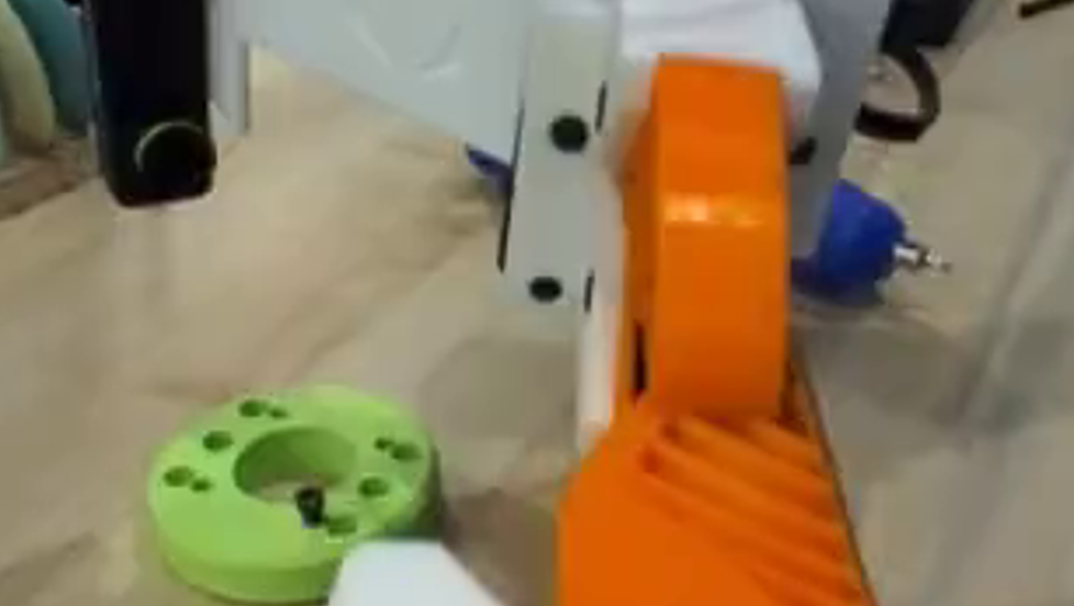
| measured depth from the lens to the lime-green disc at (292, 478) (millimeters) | 425 |
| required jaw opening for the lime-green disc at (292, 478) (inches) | 3.3 |
